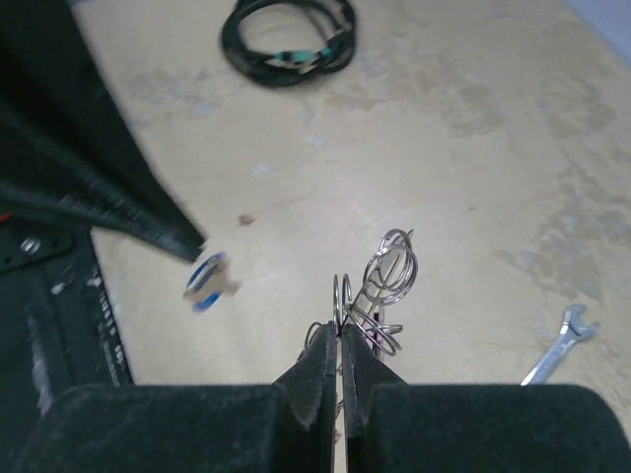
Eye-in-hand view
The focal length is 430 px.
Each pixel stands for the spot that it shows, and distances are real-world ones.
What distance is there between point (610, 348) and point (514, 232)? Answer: 14.5cm
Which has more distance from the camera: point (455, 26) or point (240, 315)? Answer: point (455, 26)
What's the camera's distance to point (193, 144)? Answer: 48.6cm
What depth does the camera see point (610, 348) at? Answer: 39.0cm
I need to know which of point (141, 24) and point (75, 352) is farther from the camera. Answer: point (141, 24)
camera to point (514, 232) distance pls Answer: 44.4cm
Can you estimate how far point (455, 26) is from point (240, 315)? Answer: 48.6cm
